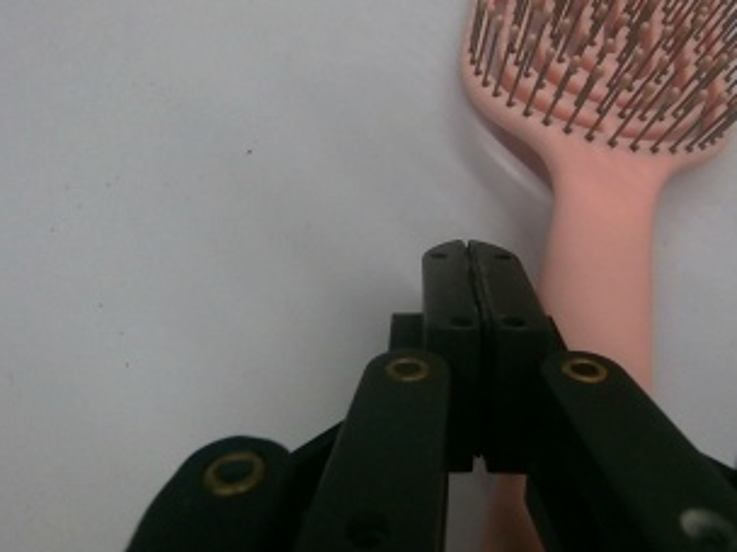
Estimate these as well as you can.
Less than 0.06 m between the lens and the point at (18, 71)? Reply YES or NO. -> NO
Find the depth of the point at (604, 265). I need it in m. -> 0.094 m
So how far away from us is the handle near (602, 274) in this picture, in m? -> 0.093 m
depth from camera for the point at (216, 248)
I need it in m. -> 0.123 m
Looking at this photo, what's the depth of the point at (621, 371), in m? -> 0.065 m
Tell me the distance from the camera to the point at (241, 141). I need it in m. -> 0.133 m
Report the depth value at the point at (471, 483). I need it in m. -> 0.093 m
